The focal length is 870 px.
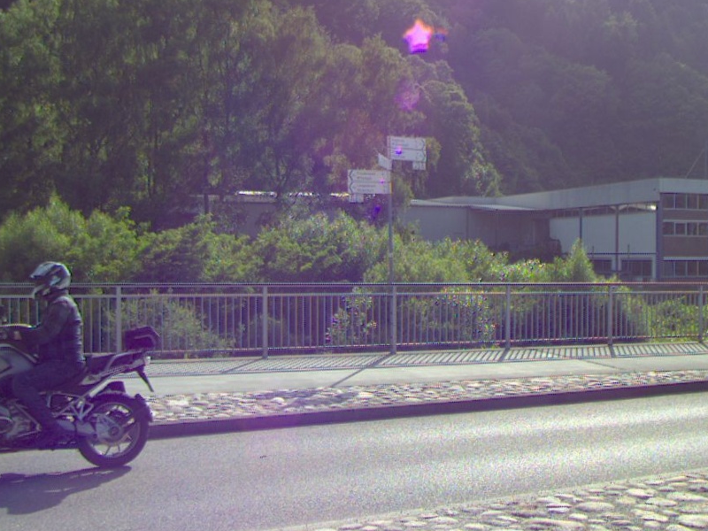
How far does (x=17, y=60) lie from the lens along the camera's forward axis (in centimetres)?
6749

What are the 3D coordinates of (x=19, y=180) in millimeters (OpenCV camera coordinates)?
(-25927, -6370, 67375)

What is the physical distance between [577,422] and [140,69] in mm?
65108

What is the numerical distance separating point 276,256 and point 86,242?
9131 mm

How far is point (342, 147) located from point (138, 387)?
70816 mm

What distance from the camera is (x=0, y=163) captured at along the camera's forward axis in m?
67.5

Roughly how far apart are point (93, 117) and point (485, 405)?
198ft

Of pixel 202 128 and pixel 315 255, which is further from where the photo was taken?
pixel 202 128

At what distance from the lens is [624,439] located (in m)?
8.43

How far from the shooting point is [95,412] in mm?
7156

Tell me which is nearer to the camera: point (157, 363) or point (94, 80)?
point (157, 363)

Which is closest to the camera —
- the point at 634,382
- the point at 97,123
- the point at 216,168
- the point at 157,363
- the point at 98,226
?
the point at 157,363

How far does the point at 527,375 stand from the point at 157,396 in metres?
6.65

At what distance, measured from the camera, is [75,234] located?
4313 centimetres

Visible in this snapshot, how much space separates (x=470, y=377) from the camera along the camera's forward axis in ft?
40.8

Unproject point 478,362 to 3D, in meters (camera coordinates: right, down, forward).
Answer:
(1.97, 1.49, 13.89)

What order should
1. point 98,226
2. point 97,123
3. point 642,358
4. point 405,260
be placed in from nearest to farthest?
point 642,358 < point 405,260 < point 98,226 < point 97,123

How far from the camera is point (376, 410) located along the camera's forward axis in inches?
400

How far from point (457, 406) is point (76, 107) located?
61.1 metres

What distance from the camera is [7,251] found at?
137 feet

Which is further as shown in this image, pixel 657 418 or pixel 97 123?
pixel 97 123

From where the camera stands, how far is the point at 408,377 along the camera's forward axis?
12384 millimetres

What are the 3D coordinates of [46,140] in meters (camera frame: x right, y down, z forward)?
(-26.22, -10.23, 74.09)
